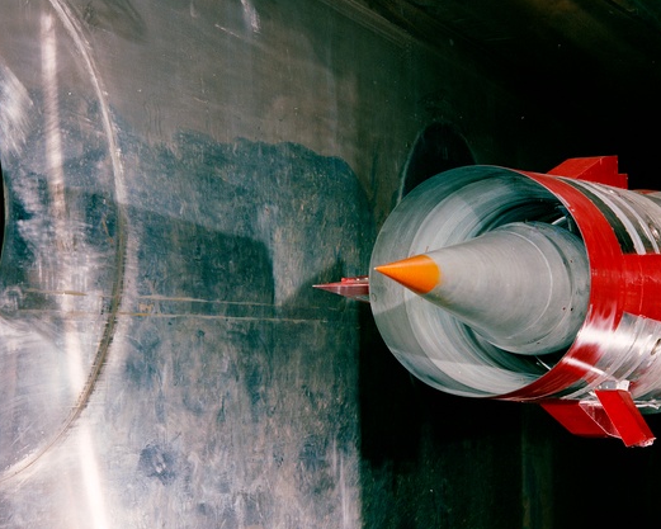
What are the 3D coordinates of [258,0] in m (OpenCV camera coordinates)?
(-0.27, -0.99, 4.51)

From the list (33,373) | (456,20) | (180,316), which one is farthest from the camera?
(456,20)

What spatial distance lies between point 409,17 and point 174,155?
215 cm

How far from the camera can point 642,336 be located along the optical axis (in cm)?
347

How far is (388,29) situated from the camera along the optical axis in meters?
5.55

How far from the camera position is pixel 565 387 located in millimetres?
3364

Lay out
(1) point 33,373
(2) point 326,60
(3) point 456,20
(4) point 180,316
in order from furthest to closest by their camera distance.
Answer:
1. (3) point 456,20
2. (2) point 326,60
3. (4) point 180,316
4. (1) point 33,373

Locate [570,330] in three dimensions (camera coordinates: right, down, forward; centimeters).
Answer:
(68, 19, 339)

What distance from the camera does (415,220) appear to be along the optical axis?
12.0ft

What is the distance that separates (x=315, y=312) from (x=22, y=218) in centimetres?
174

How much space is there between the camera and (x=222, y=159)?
4.23 m

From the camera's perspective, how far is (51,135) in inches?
134

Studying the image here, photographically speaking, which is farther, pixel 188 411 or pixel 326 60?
pixel 326 60

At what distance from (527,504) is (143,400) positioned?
12.6 ft

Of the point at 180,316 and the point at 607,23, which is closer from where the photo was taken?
the point at 180,316

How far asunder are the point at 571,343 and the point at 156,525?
145 centimetres

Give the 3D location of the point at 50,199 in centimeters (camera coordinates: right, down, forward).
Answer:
(-79, -18, 340)

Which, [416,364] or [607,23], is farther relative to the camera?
[607,23]

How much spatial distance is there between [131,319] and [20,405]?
0.55 metres

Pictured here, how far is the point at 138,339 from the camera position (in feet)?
12.4

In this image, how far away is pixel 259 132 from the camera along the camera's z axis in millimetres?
4471

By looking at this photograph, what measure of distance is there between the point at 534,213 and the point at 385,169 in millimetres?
1637

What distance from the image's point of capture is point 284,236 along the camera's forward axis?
15.1ft
